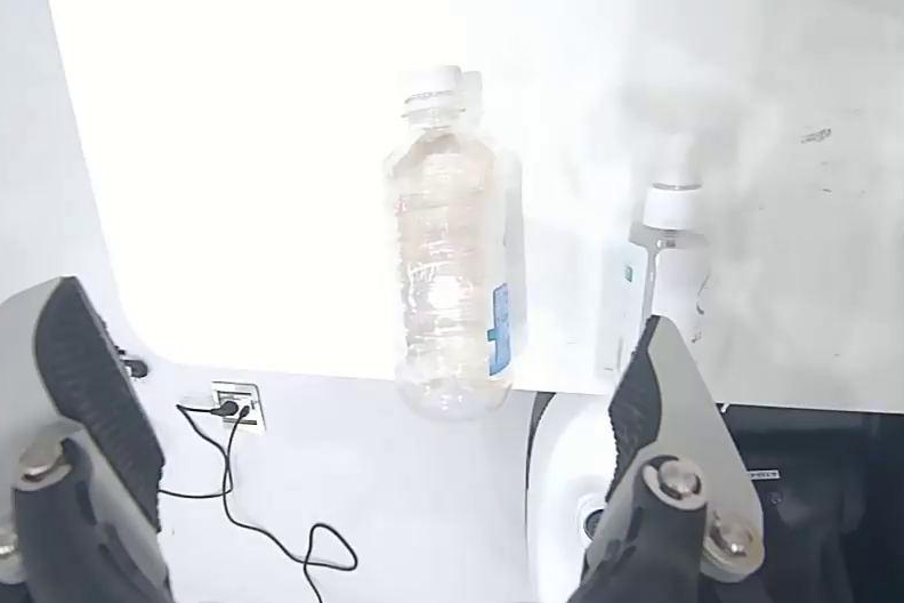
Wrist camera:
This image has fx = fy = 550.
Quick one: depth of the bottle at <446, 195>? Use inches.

11.8

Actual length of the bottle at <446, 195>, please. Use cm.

17.6

